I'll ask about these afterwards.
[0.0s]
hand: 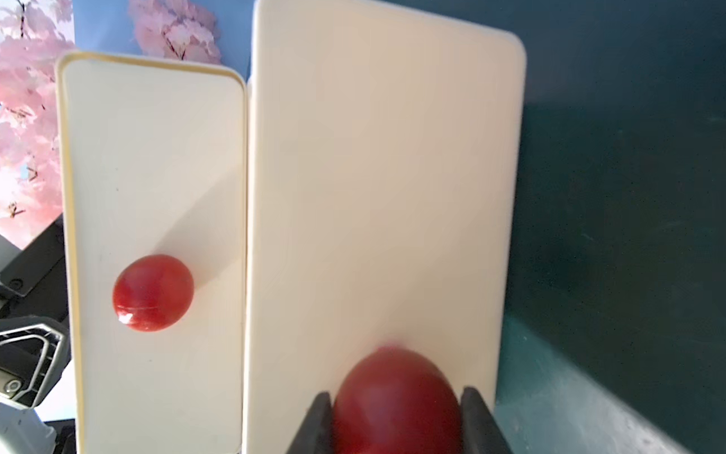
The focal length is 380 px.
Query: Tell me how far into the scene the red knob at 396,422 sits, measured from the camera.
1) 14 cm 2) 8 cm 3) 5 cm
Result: 2)
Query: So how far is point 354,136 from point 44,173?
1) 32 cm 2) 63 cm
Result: 2)
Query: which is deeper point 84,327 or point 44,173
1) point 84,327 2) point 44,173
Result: 2)
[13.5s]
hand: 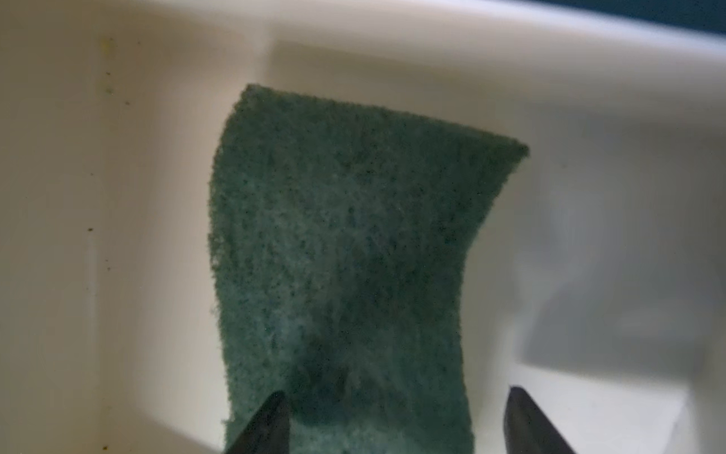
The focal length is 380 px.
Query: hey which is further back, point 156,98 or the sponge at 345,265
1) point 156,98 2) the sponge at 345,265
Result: 1)
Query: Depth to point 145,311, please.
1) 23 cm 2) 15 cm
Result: 2)
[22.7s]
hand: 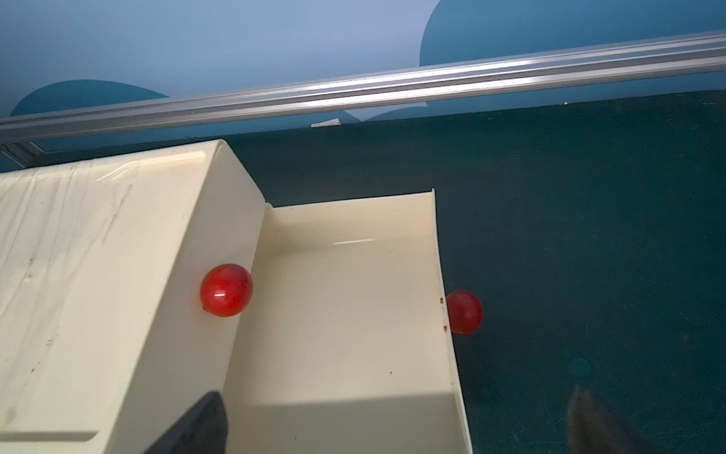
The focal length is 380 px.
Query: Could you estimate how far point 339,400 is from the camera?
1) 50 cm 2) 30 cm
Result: 2)
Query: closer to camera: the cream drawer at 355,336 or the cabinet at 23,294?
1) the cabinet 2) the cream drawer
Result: 1)
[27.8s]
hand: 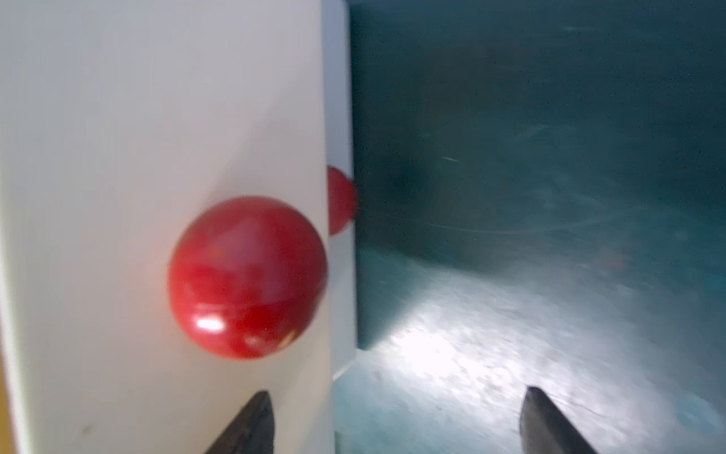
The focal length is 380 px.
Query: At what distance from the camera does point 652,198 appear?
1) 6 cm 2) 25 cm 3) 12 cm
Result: 3)
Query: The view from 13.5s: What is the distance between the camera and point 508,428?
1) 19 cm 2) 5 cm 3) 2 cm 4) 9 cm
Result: 4)
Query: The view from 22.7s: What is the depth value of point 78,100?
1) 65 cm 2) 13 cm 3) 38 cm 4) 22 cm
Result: 1)
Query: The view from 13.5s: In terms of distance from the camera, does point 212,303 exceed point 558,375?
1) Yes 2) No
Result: 1)
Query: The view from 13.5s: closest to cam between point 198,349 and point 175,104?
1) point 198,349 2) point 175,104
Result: 2)
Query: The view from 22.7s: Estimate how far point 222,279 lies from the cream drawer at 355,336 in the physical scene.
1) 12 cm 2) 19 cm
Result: 1)
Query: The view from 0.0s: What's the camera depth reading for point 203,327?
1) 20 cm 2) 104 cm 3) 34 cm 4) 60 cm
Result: 1)
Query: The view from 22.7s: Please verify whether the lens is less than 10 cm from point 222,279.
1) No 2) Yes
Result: 1)
